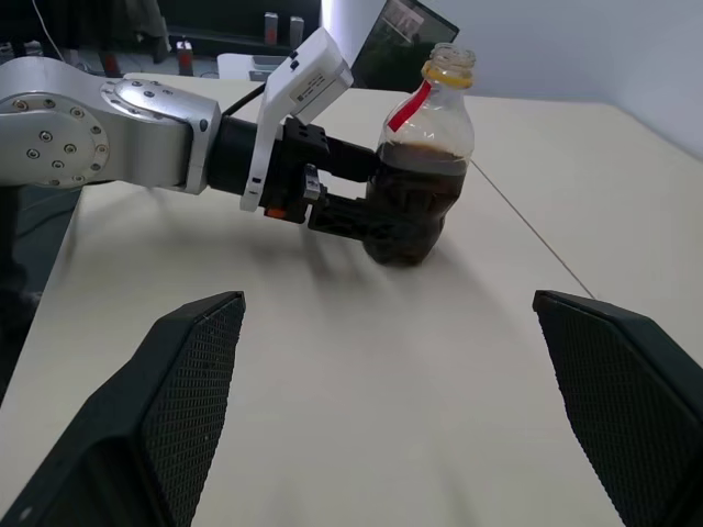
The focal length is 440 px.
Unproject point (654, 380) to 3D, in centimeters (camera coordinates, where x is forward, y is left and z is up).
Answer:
(6.3, -4.5, -1.7)

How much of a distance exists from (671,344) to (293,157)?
9.34 inches

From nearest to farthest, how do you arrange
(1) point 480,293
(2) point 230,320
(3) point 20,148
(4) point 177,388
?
(4) point 177,388
(2) point 230,320
(3) point 20,148
(1) point 480,293

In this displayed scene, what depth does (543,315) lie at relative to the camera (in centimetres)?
10.1

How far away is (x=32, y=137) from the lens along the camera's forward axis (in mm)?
233

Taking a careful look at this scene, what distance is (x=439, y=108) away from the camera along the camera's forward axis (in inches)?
11.28

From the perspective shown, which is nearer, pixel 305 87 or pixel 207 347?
pixel 207 347

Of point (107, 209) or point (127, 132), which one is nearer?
point (127, 132)

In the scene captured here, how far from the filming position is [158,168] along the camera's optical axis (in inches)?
10.56

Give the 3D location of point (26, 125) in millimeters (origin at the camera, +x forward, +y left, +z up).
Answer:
(229, 170, 74)

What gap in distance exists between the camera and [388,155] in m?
0.30

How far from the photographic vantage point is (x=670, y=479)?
2.40 inches

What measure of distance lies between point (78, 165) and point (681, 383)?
288mm

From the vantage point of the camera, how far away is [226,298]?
0.10 m

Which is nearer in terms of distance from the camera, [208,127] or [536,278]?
[208,127]

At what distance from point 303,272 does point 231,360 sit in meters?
0.24

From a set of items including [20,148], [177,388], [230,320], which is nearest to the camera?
[177,388]

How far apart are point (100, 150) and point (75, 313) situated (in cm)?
11.0

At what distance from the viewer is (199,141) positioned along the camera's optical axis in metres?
0.27

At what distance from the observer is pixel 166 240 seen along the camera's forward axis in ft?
1.12

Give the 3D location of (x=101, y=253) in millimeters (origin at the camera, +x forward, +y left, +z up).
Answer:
(325, 184, 9)

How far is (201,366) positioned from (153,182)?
0.23m

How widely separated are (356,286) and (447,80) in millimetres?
157
